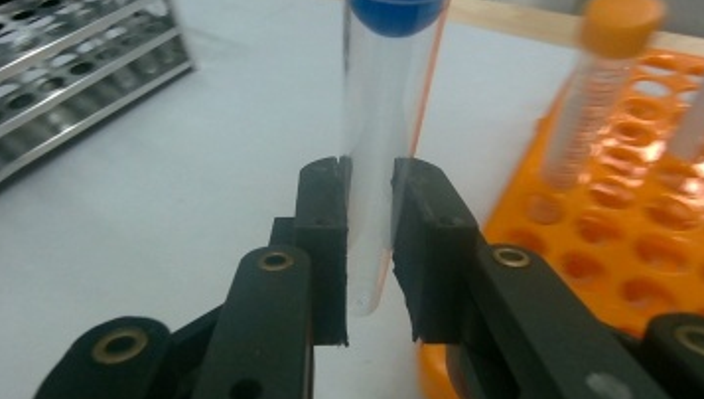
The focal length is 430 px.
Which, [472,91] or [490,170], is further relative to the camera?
[472,91]

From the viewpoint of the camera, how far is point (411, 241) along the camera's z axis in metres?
0.085

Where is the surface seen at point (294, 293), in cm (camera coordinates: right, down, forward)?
(-0.9, 1.4, 6.4)

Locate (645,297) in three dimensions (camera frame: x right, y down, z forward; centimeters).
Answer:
(10.6, 3.5, 15.8)

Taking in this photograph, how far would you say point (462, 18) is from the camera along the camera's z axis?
442 millimetres

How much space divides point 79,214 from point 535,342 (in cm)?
29.1

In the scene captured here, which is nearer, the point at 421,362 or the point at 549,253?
the point at 421,362

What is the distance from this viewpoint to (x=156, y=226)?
25.7 cm

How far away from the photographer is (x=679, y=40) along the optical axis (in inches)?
15.28

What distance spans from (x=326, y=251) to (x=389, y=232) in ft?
0.059

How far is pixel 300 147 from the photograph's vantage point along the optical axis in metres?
0.297

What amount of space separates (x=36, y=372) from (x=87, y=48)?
22.6 centimetres

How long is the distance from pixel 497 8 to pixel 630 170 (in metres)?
0.317

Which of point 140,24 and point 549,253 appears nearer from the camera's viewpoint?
point 549,253

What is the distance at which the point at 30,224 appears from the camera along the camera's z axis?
10.44 inches

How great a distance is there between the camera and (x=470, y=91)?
1.067 feet

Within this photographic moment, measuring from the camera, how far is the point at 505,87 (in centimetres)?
32.6
